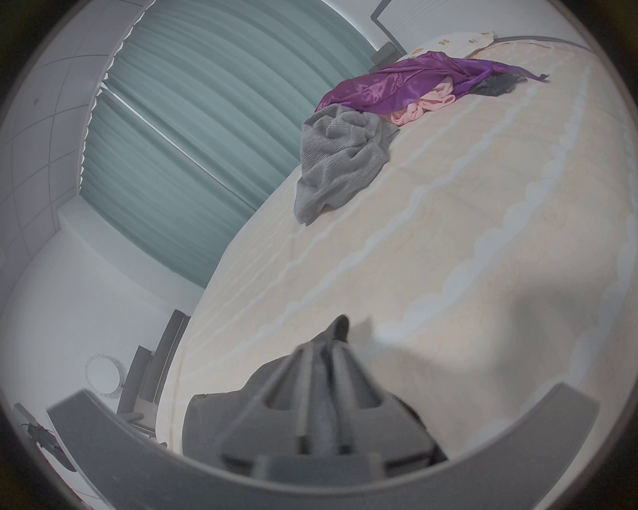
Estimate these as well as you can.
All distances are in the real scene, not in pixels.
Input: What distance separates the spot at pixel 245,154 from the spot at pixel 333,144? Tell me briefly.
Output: roughly 1379 mm
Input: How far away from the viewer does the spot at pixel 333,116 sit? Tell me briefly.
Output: The depth is 227 mm.
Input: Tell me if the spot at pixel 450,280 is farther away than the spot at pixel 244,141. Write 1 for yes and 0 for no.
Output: 0
